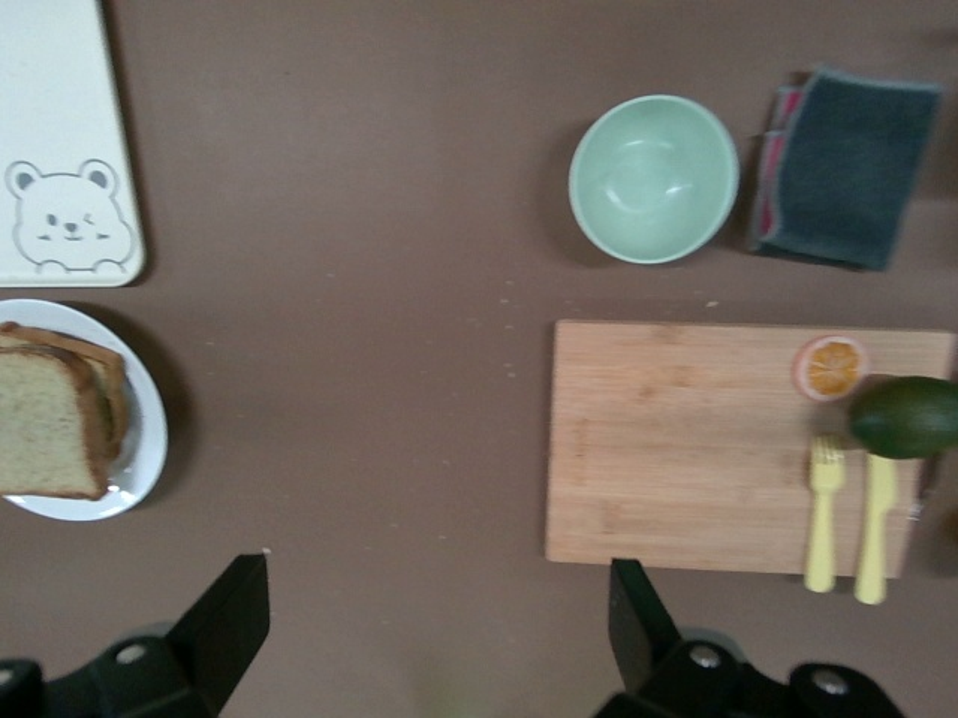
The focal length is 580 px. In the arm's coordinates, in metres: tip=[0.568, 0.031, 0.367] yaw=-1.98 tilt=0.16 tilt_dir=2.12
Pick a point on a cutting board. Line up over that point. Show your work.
Cutting board: pixel (683, 425)
Where the gripper would land: (503, 328)
Offset right in the picture ≈ 0.161 m
Offset up in the picture ≈ -0.084 m
Picture right, in the arm's axes = (cos(yaw), sin(yaw)) = (cos(-1.98), sin(-1.98)) = (-0.398, -0.917)
Picture up, in the arm's axes = (-sin(yaw), cos(yaw)) = (0.917, -0.398)
Move = offset right × picture right + offset up × picture up = 0.161 × (-0.398, -0.917) + (-0.084) × (0.917, -0.398) = (-0.141, -0.114) m
Goal = tip + move = (0.568, 0.031) + (-0.141, -0.114) = (0.427, -0.083) m
Length of the move = √((-0.141)² + (-0.114)²) = 0.181 m
Lined up to begin with (within 0.02 m)? 0.181 ≥ 0.02, so no
